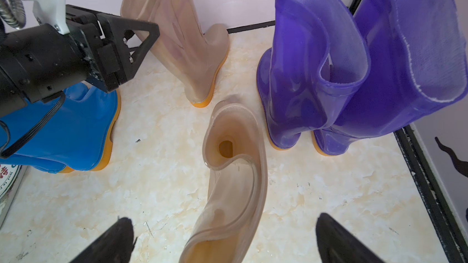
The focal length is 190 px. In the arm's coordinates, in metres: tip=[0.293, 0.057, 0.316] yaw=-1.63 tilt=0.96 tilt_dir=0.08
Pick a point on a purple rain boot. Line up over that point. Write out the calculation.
Purple rain boot: pixel (304, 88)
Going straight down, the gripper lands at: (253, 225)
Gap right in the picture ≈ 0.084 m
Gap up in the picture ≈ 0.151 m
Picture right, in the arm's axes = (cos(yaw), sin(yaw)) = (cos(-1.63), sin(-1.63)) = (-0.059, -0.998)
Picture up, in the arm's axes = (-sin(yaw), cos(yaw)) = (0.998, -0.059)
Move = gap right * picture right + gap up * picture up = 0.084 * (-0.059, -0.998) + 0.151 * (0.998, -0.059) = (0.146, -0.093) m
Goal = tip + move = (0.293, 0.057) + (0.146, -0.093) = (0.439, -0.036) m
Distance to move = sqrt(0.146^2 + (-0.093)^2) = 0.173 m
Lined up before the move (within 0.02 m)? 0.173 >= 0.02, so no
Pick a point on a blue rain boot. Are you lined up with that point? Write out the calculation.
Blue rain boot: pixel (72, 144)
Going straight down, the gripper lands at: (253, 225)
Gap right in the picture ≈ -0.351 m
Gap up in the picture ≈ 0.131 m
Picture right, in the arm's axes = (cos(yaw), sin(yaw)) = (cos(-1.63), sin(-1.63)) = (-0.059, -0.998)
Picture up, in the arm's axes = (-sin(yaw), cos(yaw)) = (0.998, -0.059)
Move = gap right * picture right + gap up * picture up = -0.351 * (-0.059, -0.998) + 0.131 * (0.998, -0.059) = (0.151, 0.343) m
Goal = tip + move = (0.293, 0.057) + (0.151, 0.343) = (0.444, 0.400) m
Distance to move = sqrt(0.151^2 + 0.343^2) = 0.375 m
Lined up (within 0.02 m)? 0.375 >= 0.02, so no
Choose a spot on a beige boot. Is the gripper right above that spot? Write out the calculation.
Beige boot: pixel (191, 52)
Going straight down, the gripper lands at: (253, 225)
Gap right in the picture ≈ -0.098 m
Gap up in the picture ≈ 0.279 m
Picture right, in the arm's axes = (cos(yaw), sin(yaw)) = (cos(-1.63), sin(-1.63)) = (-0.059, -0.998)
Picture up, in the arm's axes = (-sin(yaw), cos(yaw)) = (0.998, -0.059)
Move = gap right * picture right + gap up * picture up = -0.098 * (-0.059, -0.998) + 0.279 * (0.998, -0.059) = (0.284, 0.081) m
Goal = tip + move = (0.293, 0.057) + (0.284, 0.081) = (0.577, 0.138) m
Distance to move = sqrt(0.284^2 + 0.081^2) = 0.295 m
Lined up (within 0.02 m)? 0.295 >= 0.02, so no
